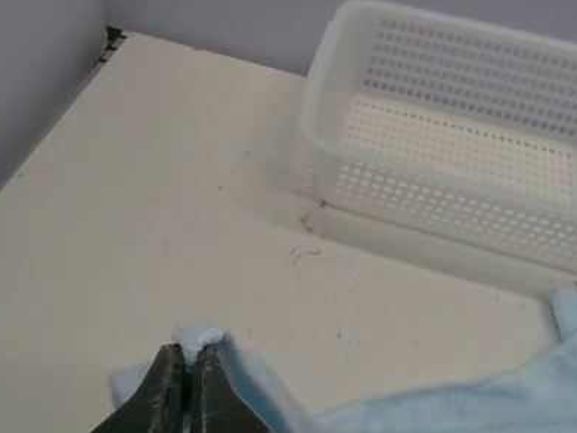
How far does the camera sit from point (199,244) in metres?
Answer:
0.540 m.
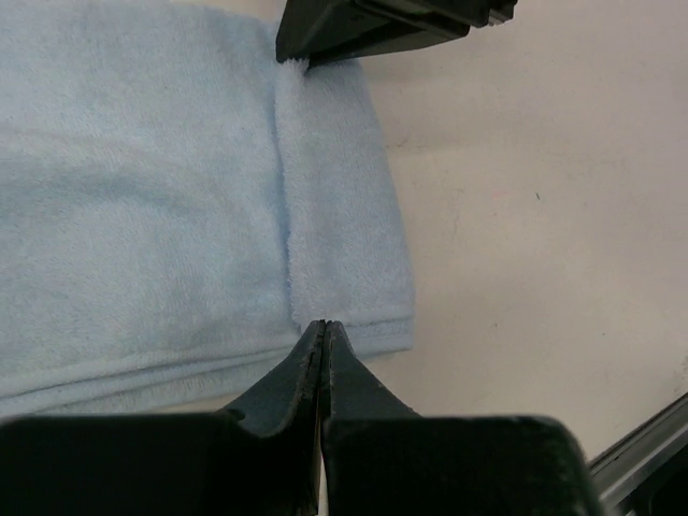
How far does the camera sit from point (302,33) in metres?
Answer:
0.184 m.
